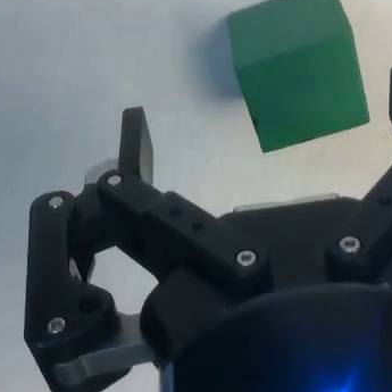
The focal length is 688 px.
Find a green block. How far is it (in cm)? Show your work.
Position in the image: (299, 65)
Endpoints: (240, 87), (354, 48)
Span in pixels = √((354 - 240)² + (87 - 48)²) = 120 px
True span ≈ 4.9 cm
Distance from the camera = focal length × true span / span in pixels = 688 × 4.9 / 120 = 28.1 cm
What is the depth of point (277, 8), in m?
0.305
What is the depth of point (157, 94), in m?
0.355
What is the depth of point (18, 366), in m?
0.502
